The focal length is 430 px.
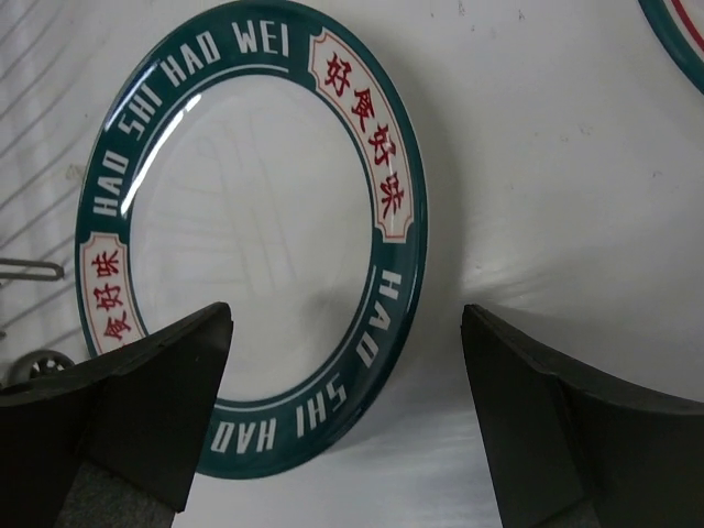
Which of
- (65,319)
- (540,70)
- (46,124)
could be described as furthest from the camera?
(46,124)

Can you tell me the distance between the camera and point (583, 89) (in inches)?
5.32

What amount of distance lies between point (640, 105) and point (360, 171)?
0.314 ft

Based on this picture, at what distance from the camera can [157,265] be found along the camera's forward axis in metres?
0.23

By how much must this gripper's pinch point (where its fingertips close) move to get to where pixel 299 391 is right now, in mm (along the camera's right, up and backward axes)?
(-19, -33, -24)

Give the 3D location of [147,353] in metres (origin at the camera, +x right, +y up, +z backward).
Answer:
(-0.049, -0.021, -0.098)

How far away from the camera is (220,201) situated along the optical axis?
0.21 meters

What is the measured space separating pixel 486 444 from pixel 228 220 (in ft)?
0.49

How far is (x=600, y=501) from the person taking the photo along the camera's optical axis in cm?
6.7

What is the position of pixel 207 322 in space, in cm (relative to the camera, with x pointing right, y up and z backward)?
(-4.6, -1.9, -12.9)

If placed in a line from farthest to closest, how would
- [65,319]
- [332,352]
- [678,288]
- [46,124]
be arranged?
[46,124]
[65,319]
[332,352]
[678,288]

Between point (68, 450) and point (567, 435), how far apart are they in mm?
84

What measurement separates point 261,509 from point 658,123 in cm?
21.0

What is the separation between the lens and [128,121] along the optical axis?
0.22m

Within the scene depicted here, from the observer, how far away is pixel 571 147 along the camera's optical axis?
0.14 meters

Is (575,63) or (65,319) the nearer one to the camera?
(575,63)

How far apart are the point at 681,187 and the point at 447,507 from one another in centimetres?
12.7

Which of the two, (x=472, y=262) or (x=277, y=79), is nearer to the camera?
(x=472, y=262)

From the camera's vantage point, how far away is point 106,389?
0.261ft

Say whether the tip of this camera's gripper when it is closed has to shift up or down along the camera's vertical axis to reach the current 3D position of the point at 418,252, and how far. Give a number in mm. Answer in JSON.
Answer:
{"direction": "up", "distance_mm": 22}

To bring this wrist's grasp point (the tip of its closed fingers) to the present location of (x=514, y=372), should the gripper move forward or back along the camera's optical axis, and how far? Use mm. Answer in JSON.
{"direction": "back", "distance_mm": 50}

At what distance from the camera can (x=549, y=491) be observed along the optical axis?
0.08 meters

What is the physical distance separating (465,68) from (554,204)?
5.9cm

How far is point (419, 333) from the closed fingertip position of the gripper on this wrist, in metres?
0.03

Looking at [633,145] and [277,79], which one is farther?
[277,79]

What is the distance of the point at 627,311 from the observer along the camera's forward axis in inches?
4.98

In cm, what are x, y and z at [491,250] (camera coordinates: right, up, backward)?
(4.4, 0.4, -14.7)
